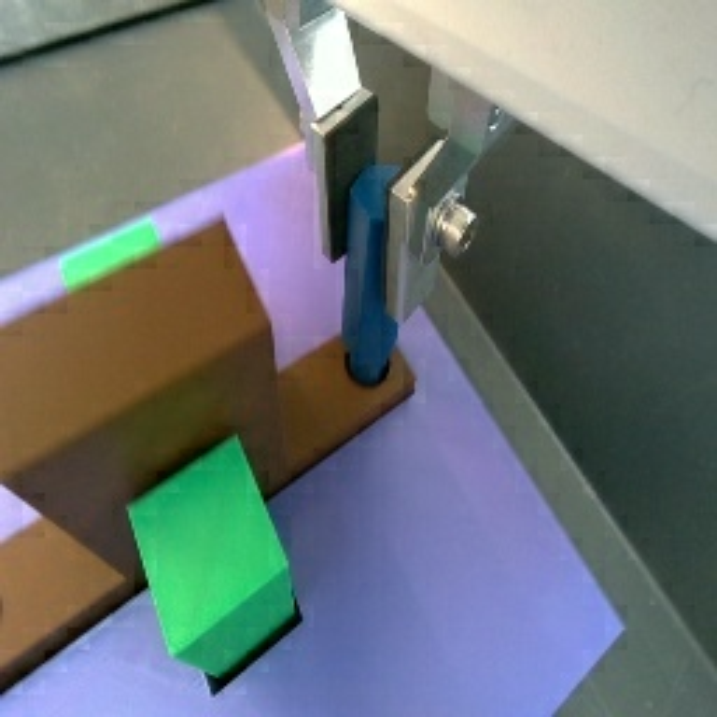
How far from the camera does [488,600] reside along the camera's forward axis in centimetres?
15.6

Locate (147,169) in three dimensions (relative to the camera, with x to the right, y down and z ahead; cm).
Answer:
(-14.4, -10.0, 30.7)

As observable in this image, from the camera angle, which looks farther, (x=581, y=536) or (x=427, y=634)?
(x=581, y=536)

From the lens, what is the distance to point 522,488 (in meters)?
0.174

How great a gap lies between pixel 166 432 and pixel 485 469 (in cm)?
12.4

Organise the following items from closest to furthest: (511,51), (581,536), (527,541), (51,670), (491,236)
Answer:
(511,51), (51,670), (527,541), (581,536), (491,236)

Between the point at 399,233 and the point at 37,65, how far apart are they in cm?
37.5

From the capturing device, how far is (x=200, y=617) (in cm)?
9.9

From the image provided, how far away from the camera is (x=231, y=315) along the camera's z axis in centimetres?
10.4

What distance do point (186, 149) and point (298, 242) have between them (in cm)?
15.4

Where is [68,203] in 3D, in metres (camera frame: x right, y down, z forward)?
(-0.189, -0.078, 0.290)

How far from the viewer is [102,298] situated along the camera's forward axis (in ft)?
0.337

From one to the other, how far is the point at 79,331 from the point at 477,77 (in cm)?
9.2

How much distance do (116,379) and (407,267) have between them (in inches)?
3.10

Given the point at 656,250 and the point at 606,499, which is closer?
the point at 656,250

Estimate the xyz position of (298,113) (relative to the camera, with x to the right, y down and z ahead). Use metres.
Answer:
(-0.041, -0.144, 0.342)

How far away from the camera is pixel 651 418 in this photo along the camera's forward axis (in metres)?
0.204

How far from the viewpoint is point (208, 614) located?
0.328 feet

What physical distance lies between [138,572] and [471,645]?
0.114 meters

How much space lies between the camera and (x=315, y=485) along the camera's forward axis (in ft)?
0.556

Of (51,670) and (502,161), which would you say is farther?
(502,161)

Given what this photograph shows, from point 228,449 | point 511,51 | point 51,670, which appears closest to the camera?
point 511,51

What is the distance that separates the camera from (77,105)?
329mm
